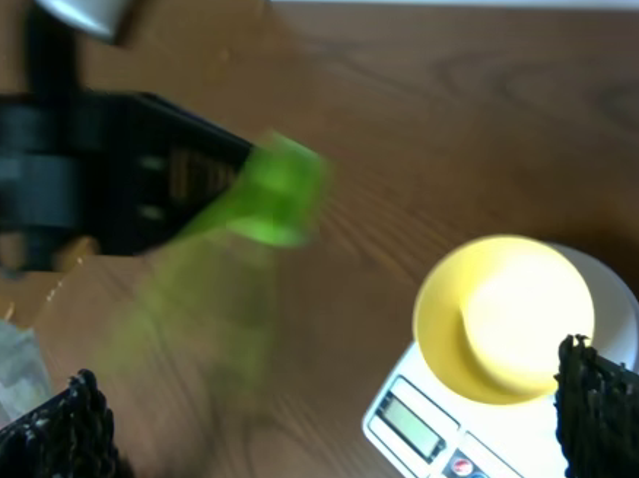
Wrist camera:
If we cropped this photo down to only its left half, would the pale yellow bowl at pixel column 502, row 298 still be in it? no
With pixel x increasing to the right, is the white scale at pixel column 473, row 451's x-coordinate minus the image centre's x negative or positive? positive
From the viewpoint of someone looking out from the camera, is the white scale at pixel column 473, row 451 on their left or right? right
